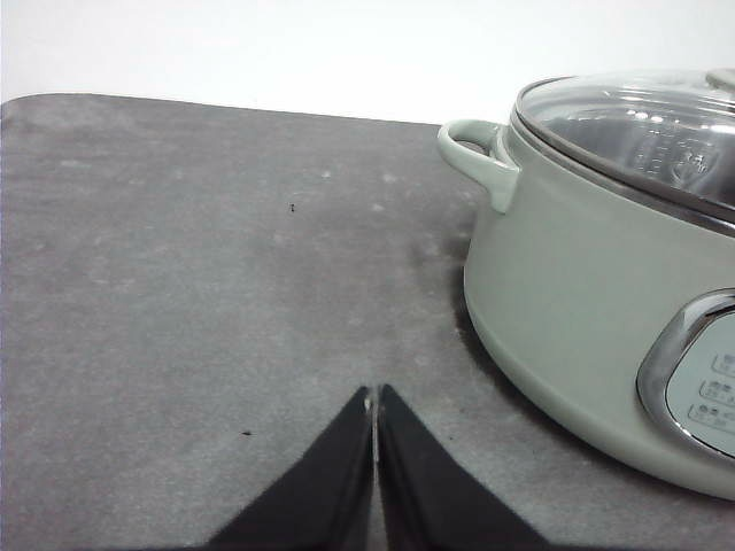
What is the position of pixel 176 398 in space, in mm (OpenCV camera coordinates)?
(-106, 64, 270)

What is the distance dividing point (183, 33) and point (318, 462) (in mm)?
687

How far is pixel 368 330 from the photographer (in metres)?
0.334

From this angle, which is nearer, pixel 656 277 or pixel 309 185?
pixel 656 277

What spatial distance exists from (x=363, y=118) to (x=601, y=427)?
0.573 m

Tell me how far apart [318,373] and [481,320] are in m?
0.098

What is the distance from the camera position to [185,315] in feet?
1.072

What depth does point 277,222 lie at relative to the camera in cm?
44.1

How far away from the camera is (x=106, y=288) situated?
34.0 cm

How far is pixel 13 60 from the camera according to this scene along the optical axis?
64.2 centimetres

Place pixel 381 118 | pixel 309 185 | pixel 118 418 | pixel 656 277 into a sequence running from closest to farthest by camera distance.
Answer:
pixel 656 277 → pixel 118 418 → pixel 309 185 → pixel 381 118

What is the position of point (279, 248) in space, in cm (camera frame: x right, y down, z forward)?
(-8.0, -2.0, 40.6)

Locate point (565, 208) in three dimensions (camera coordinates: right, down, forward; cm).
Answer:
(7.9, -2.9, 22.6)

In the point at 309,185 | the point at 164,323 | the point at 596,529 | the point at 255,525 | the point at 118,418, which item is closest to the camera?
the point at 255,525

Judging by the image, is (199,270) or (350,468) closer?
(350,468)

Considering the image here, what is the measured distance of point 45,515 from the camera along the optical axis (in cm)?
21.1

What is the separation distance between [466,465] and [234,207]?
0.304 metres

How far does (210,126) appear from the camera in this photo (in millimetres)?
624

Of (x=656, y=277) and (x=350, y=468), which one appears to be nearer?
(x=350, y=468)

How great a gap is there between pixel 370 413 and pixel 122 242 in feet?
1.117

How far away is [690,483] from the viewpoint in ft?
0.763

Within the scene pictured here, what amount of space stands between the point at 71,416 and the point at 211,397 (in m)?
0.065

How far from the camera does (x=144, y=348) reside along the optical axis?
29.8cm
